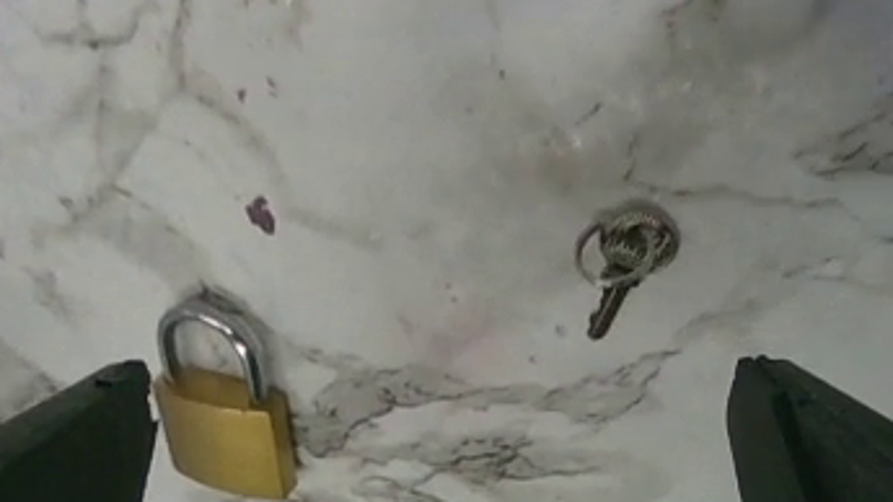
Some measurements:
Moving the brass padlock away from the photo's centre by pushing: which side is the pusher on, right or left? right
Turning the photo upside down by spinning it 180 degrees, on which side would the brass padlock appear, right or left? right
